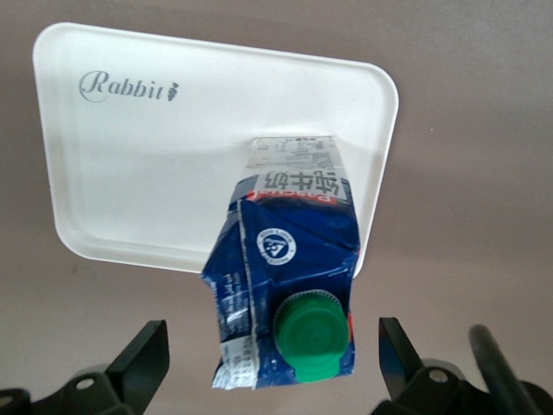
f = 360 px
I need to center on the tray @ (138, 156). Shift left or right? left
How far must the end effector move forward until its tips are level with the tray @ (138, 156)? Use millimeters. 173 mm
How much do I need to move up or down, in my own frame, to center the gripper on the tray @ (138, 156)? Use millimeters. 75 mm up
